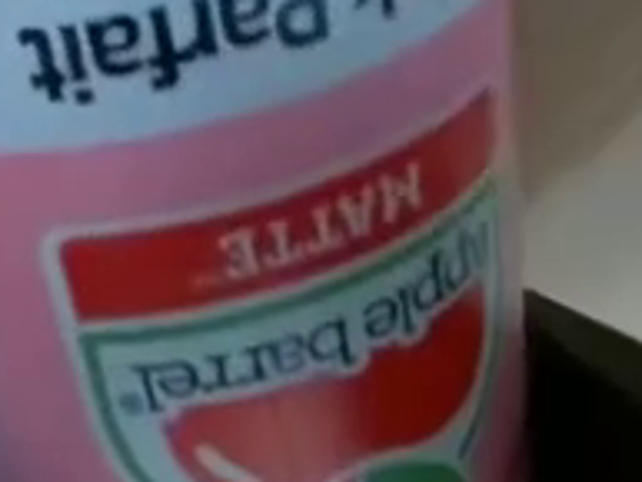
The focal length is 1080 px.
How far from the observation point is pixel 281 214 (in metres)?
0.07

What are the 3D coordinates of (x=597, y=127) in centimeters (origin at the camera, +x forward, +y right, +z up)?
(10.8, 2.6, 1.1)

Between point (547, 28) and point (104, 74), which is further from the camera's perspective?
point (547, 28)

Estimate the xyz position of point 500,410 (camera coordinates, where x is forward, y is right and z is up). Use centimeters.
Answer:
(8.6, 1.3, -1.3)

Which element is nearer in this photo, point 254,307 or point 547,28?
point 254,307

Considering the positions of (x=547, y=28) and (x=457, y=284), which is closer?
(x=457, y=284)

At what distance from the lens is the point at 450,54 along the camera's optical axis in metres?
0.07

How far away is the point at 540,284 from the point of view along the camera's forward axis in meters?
0.12

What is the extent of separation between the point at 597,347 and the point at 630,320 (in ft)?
0.08

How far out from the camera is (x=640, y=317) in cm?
12.0

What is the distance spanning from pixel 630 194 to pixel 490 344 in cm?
3.6

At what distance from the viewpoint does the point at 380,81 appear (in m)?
0.07

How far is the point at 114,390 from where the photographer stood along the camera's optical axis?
7.1 cm

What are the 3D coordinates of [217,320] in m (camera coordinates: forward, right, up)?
(0.069, -0.007, -0.005)

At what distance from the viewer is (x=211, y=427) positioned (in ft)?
0.24

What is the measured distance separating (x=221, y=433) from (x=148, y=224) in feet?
0.06

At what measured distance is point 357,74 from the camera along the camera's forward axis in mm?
65

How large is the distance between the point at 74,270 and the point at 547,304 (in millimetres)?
57

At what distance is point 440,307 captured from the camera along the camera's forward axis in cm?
7.6

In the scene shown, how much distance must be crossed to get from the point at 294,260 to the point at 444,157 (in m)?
0.01
